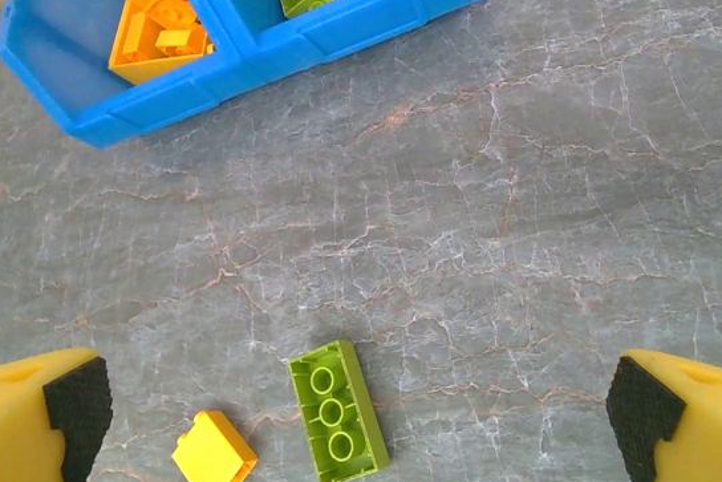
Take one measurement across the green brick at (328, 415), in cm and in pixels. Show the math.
Physical size ≈ 3.5 cm
Endpoints: (304, 423), (370, 402)
Apparent size = √((370 - 304)² + (423 - 402)²) = 69 px
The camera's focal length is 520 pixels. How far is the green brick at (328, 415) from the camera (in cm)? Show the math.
Depth = focal length × physical size / apparent size = 520 × 3.5 / 69 = 26.4 cm
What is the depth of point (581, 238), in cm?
26.3
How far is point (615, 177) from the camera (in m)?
0.27
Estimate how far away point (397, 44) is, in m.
0.35
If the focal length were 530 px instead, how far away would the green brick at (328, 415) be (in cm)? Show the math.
Depth = focal length × physical size / apparent size = 530 × 3.5 / 69 = 26.9 cm
